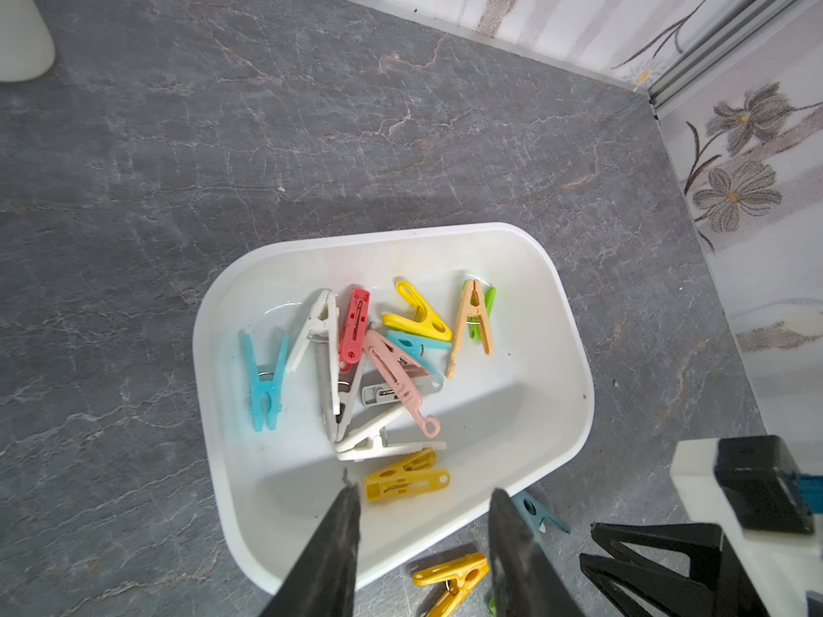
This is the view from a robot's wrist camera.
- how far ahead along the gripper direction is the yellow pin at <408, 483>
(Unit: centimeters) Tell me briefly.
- The axial distance from the jaws to the yellow pin at <408, 483> is 9 cm.
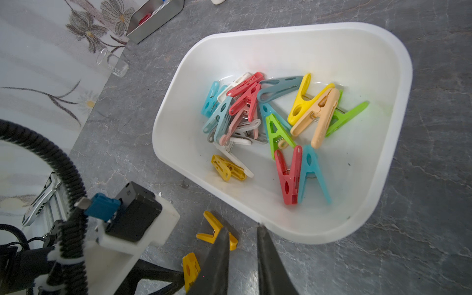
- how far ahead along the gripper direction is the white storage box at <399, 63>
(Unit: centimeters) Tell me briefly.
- The axial distance from the jaws to the white storage box at <399, 63> is 6 cm.
